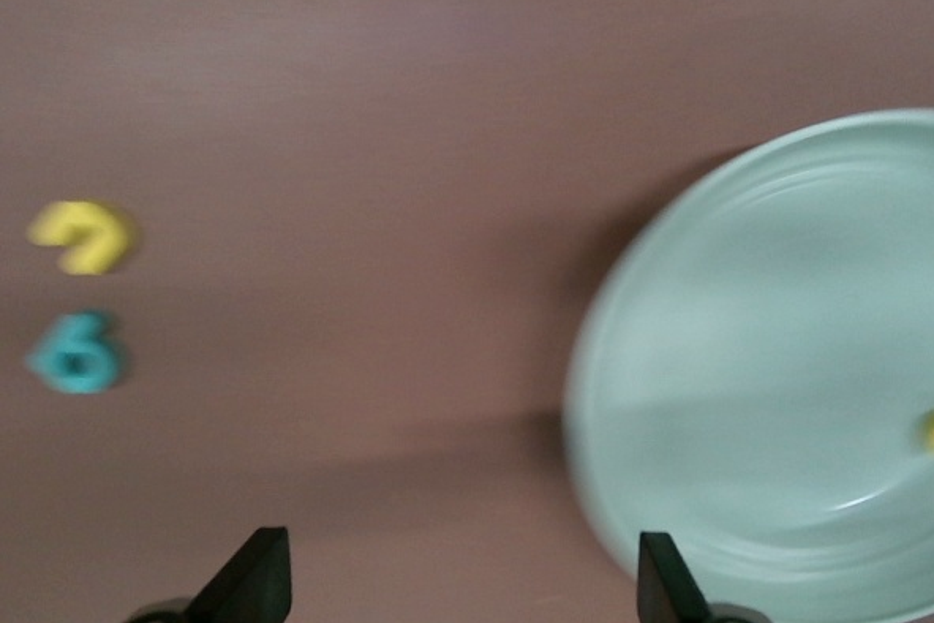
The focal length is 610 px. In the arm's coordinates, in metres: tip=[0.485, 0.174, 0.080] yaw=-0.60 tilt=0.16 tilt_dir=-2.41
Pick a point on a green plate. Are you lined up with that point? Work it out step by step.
Green plate: pixel (789, 370)
Spot straight below the gripper: (488, 413)
Error right in the image ≈ 0.117 m
Error up in the image ≈ 0.019 m
Image right, in the arm's axes = (cos(yaw), sin(yaw)) = (cos(-0.60), sin(-0.60)) = (0.825, -0.565)
Image up, in the arm's axes = (-sin(yaw), cos(yaw)) = (0.565, 0.825)
Move = error right * image right + error up * image up = 0.117 * (0.825, -0.565) + 0.019 * (0.565, 0.825) = (0.107, -0.050) m
New position = tip + move = (0.485, 0.174) + (0.107, -0.050) = (0.592, 0.124) m
Distance to move = sqrt(0.107^2 + (-0.050)^2) = 0.118 m
Lined up (within 0.02 m)? 0.118 >= 0.02, so no
